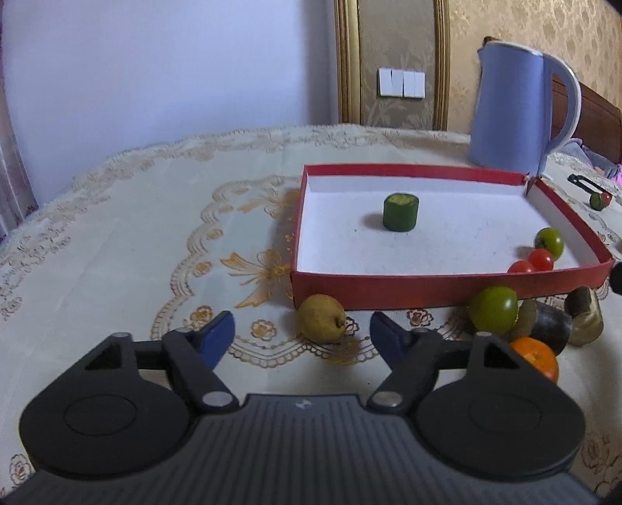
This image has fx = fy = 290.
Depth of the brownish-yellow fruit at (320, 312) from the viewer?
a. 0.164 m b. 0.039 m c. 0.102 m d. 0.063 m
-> a
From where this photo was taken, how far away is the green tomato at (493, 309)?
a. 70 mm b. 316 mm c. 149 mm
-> c
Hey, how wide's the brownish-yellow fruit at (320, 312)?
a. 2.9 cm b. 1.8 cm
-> a
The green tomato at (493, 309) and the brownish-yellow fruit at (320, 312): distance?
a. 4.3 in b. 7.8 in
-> a
